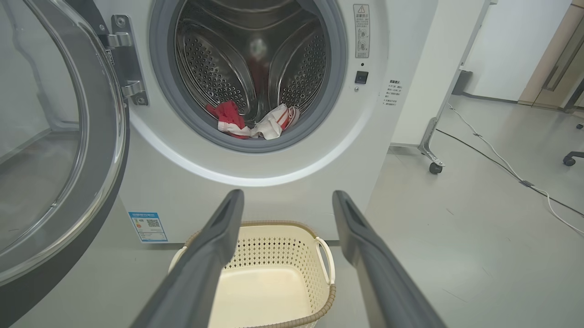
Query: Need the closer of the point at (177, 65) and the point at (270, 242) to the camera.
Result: The point at (177, 65) is the nearer one.
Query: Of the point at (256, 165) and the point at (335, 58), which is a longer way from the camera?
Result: The point at (256, 165) is deeper.
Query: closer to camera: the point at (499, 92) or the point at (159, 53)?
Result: It's the point at (159, 53).
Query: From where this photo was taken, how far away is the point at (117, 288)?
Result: 44.0 cm.
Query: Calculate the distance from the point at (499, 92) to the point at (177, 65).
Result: Looks like 335.9 cm.
